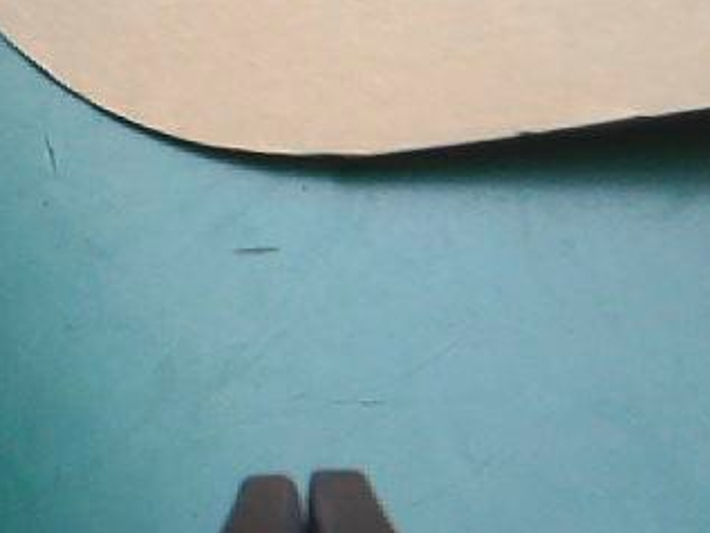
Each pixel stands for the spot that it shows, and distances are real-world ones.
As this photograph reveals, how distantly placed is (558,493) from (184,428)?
78 millimetres

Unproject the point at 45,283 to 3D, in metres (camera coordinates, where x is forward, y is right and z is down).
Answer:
(0.235, -0.067, 0.004)

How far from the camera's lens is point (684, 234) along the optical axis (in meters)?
0.253

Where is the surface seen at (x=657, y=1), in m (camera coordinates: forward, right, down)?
(0.275, 0.073, -0.065)

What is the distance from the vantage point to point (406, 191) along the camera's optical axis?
0.251 m

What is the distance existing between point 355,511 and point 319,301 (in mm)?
136

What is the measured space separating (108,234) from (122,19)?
56mm

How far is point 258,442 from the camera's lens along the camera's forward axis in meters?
0.227

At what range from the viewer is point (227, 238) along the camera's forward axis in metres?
0.243

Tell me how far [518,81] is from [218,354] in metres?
0.097

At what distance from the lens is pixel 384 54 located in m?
0.263

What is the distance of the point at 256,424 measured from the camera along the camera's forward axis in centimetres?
22.9

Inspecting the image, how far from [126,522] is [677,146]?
150 millimetres

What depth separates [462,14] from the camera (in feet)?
0.884

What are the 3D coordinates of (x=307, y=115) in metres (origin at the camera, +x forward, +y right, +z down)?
(0.256, -0.011, -0.035)

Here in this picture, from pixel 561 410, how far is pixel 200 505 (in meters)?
0.078

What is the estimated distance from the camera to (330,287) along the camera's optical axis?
0.791ft

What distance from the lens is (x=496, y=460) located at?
0.231 meters

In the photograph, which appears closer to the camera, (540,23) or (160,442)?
(160,442)
